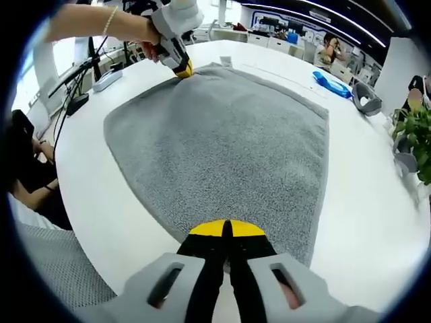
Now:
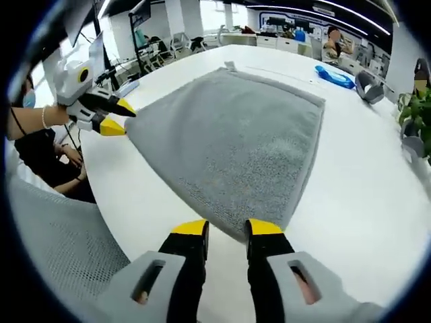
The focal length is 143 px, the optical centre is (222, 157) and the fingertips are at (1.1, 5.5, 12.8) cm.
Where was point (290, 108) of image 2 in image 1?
[296, 118]
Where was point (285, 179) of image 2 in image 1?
[303, 213]
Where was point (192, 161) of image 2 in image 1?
[189, 183]
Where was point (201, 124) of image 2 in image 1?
[197, 131]
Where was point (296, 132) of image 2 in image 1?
[308, 152]
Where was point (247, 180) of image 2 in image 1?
[262, 218]
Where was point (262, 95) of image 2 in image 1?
[264, 99]
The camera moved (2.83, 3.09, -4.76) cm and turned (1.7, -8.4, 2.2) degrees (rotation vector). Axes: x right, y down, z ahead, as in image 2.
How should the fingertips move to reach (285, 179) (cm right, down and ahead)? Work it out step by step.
Same point in image 1: (303, 213)
Lens distortion: too large to triangulate
Estimated depth ≈ 16.1 cm
Right of the camera ≈ 7.7 cm
Down from the camera ≈ 2.7 cm
Offset = (right, down, depth) - fingertips = (7.7, 2.7, 16.1) - (1.1, 5.5, 12.8) = (6.6, -2.8, 3.3) cm
Between the fingers? no
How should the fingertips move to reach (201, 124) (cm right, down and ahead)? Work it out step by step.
Same point in image 1: (197, 131)
Lens distortion: small
With the camera's turn undone = (197, 131) rotated by (-1.7, 8.4, -2.2) degrees = (217, 136)
Disparity in x = 217 - 201 = 16 px
Pixels from centre = 217 - 222 = -5 px
Depth = (focal length * move right - pixels from centre * move ahead) / disparity = (143 * 2.83 - (-5) * (-4.76)) / 16 = (404.69 - 23.8) / 16 = 380.89 / 16 = 23.8 cm
Right of the camera = (x - centre x) * depth / focal length = (201 - 222) * 23.8 / 143 = -3.5 cm
Down from the camera = (y - centre y) * depth / focal length = (124 - 157) * 23.8 / 143 = -5.5 cm
Offset = (right, down, depth) - fingertips = (-3.5, -5.5, 23.8) - (1.1, 5.5, 12.8) = (-4.6, -11.0, 11.0) cm
Between the fingers? no
